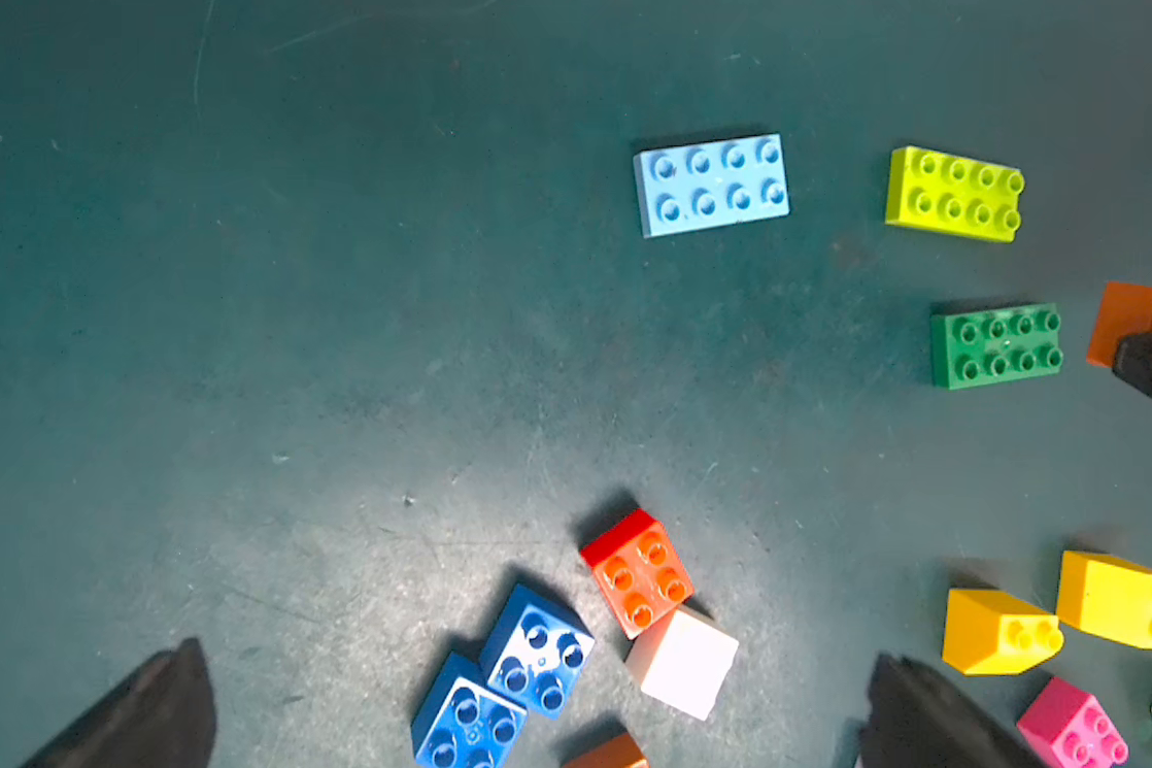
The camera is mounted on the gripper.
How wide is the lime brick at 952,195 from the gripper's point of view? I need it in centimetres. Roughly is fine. 3 centimetres.
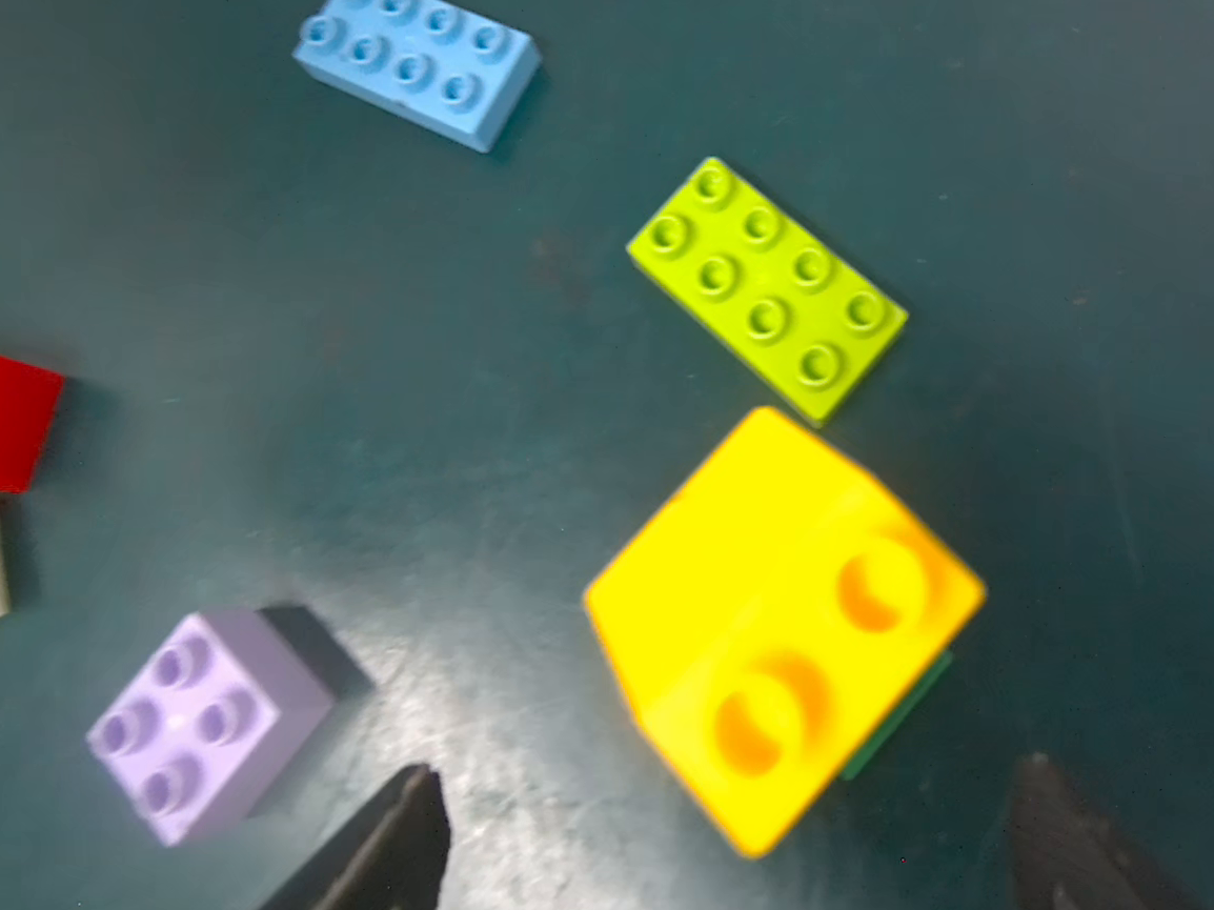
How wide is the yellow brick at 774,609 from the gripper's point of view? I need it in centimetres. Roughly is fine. 4 centimetres.
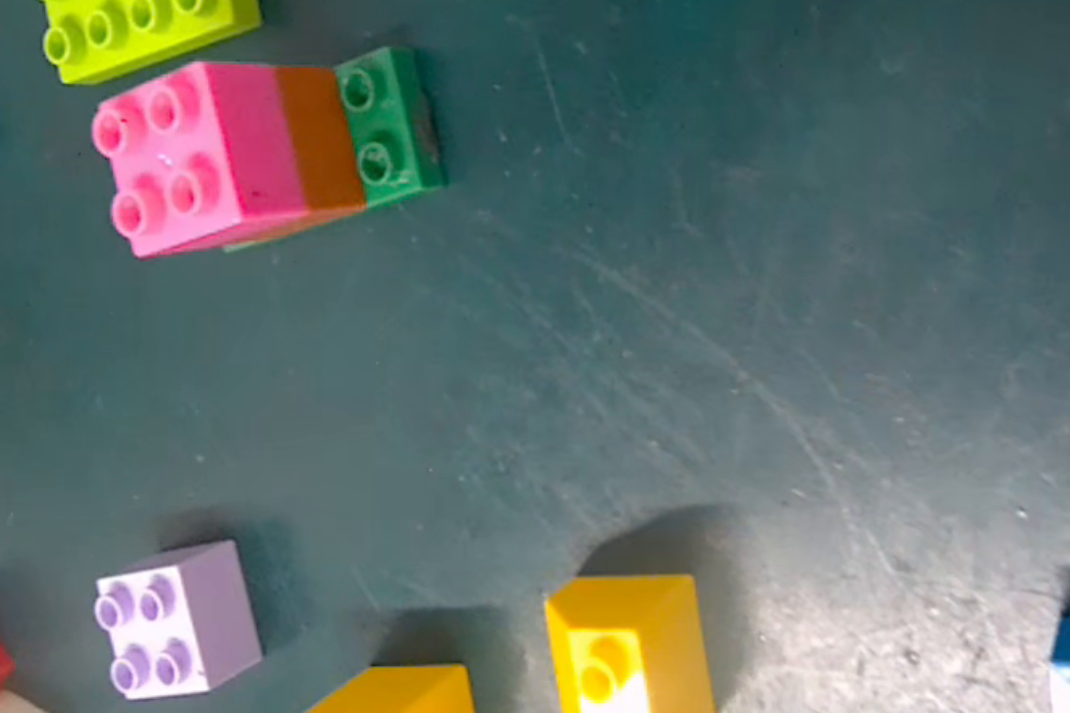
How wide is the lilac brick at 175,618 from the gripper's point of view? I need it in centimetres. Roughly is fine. 4 centimetres.
